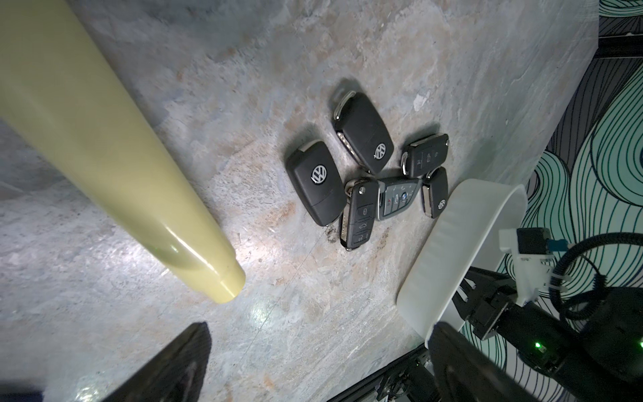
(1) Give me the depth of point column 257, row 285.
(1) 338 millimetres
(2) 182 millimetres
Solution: 2
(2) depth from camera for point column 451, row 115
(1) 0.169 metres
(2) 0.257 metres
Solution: 2
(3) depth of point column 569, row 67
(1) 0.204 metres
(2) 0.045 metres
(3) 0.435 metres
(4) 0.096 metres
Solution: 3
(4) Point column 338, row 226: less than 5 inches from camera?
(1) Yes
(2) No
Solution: 2
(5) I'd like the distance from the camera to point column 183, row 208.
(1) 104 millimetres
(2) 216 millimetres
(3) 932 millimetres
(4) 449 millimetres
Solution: 1
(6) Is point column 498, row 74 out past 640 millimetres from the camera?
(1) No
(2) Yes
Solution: 1
